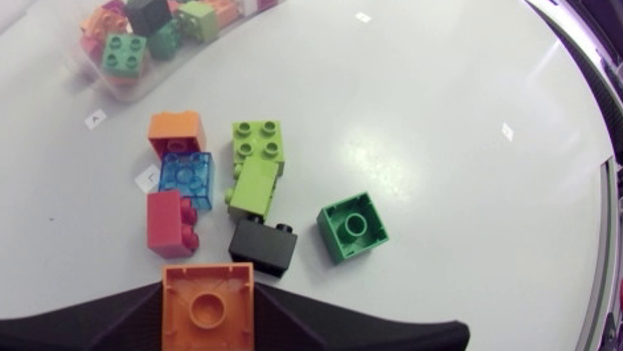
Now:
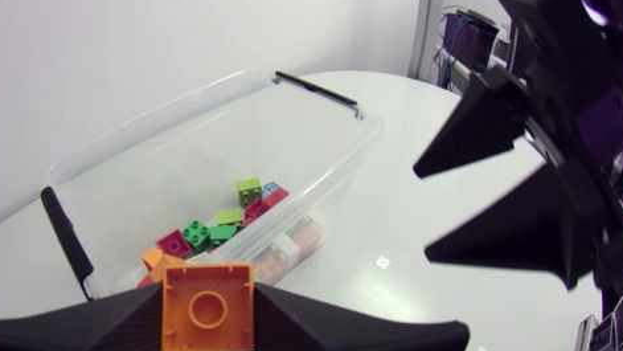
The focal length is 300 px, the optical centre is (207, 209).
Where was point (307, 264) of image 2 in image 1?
[267, 16]
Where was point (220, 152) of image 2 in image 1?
out of view
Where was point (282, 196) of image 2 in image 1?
out of view
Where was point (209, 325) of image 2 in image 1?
moved
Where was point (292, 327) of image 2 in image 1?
on the gripper
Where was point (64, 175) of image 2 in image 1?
out of view
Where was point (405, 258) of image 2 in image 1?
[389, 18]
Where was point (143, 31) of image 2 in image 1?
out of view
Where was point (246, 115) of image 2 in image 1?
out of view
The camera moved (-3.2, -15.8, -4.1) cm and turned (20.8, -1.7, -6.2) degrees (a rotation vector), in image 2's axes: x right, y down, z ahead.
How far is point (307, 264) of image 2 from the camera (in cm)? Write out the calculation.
In image 1: (267, 16)
Lens distortion: too large to triangulate
Depth by eye ≈ 35.1 cm
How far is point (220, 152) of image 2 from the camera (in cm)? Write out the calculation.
In image 1: out of view, so can't triangulate
Depth by eye ≈ 36.6 cm
